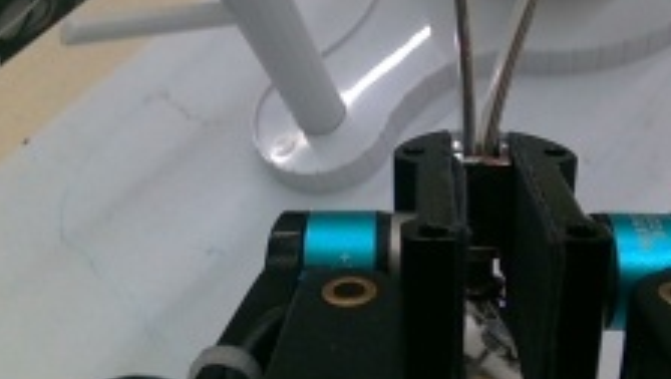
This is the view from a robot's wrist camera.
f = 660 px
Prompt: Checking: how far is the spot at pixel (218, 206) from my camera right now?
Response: 27.3cm

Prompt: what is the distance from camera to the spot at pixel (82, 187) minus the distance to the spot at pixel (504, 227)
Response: 20.6cm

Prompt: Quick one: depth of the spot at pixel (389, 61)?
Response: 26.9cm

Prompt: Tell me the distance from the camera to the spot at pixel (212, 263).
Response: 26.1cm

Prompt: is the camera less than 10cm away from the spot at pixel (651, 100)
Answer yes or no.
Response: No

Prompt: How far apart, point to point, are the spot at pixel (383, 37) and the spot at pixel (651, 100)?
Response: 11.2cm

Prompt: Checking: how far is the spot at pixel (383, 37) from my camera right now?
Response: 27.6cm

